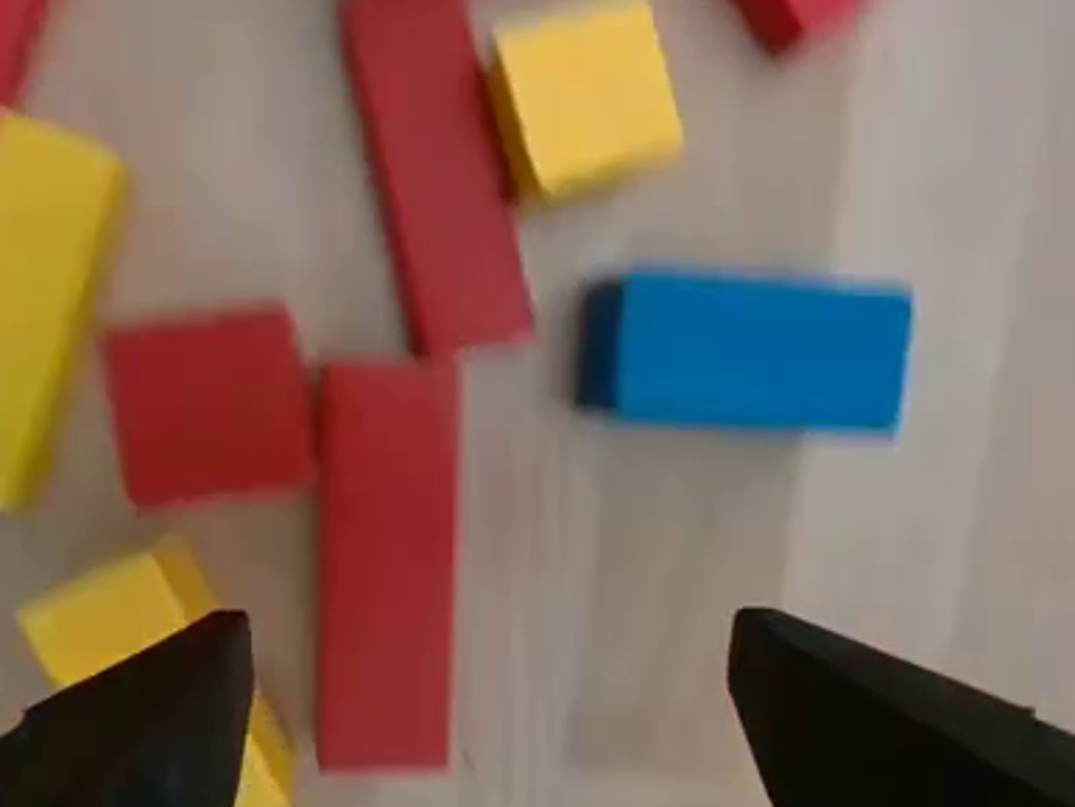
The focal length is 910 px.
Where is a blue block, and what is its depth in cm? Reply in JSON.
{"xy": [716, 350], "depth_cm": 17.9}
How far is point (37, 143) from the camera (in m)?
0.18
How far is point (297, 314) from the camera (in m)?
0.20
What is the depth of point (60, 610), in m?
0.17
